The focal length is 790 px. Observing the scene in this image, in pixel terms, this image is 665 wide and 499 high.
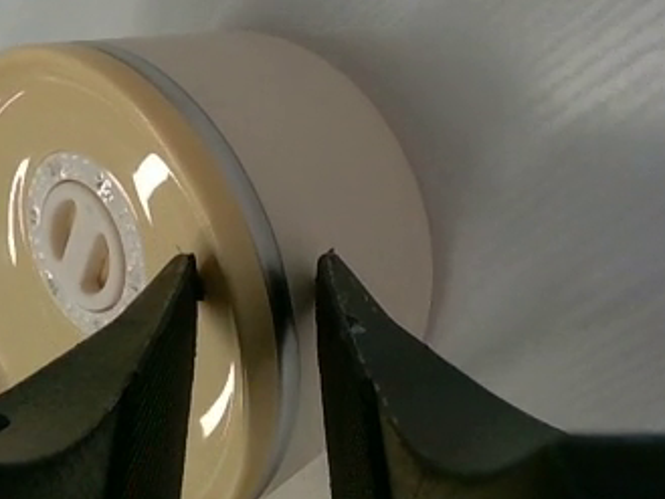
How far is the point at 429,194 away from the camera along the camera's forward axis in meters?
0.19

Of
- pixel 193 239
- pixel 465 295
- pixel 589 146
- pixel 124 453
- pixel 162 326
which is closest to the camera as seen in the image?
pixel 124 453

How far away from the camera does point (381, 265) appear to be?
0.18m

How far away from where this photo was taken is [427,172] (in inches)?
7.49

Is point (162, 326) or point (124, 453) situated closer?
point (124, 453)

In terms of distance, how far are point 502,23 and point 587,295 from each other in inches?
2.41

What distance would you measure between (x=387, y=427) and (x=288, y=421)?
0.08 metres

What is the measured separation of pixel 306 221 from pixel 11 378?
95 millimetres

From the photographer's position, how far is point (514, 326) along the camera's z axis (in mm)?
189

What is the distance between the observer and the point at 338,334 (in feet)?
0.35

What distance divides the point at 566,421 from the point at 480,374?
0.02 metres

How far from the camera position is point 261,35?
0.20 meters

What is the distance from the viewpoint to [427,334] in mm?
204

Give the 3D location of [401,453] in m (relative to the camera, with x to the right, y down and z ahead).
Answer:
(0.005, 0.016, 0.067)

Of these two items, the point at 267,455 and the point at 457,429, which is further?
the point at 267,455

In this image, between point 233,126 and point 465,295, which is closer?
point 233,126

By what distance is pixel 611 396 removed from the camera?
17.9cm

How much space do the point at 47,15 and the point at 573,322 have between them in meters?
0.20

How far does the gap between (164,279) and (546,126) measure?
0.294 feet

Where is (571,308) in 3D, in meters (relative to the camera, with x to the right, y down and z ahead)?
(0.052, 0.012, 0.179)

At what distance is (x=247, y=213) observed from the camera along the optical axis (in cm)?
14.3

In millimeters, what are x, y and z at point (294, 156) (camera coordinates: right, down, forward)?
(-8, -19, 162)

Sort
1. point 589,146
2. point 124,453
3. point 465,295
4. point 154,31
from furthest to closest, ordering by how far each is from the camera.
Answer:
1. point 154,31
2. point 465,295
3. point 589,146
4. point 124,453
